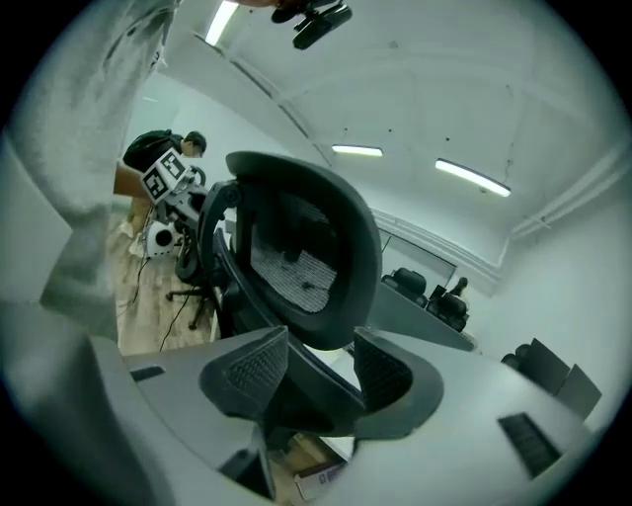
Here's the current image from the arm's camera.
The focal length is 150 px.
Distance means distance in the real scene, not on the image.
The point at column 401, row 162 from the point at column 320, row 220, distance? 4096 millimetres
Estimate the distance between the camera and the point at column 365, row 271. 125 millimetres
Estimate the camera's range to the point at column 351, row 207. 104 millimetres
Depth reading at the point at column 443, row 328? 539 millimetres
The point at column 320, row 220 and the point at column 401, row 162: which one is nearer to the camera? the point at column 320, row 220
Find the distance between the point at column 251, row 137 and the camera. 2767 millimetres
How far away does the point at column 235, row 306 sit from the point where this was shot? 162 millimetres
